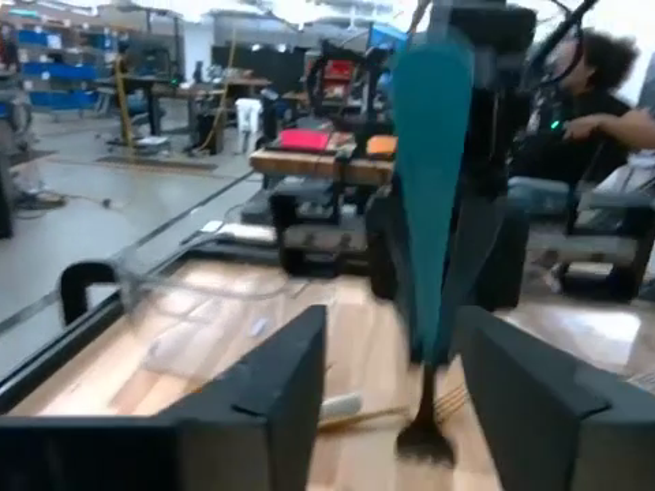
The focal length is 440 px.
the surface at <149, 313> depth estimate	0.42 meters
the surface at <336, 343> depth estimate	0.50 meters
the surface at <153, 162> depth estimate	5.12 meters
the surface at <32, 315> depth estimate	2.14 meters
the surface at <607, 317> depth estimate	0.58 meters
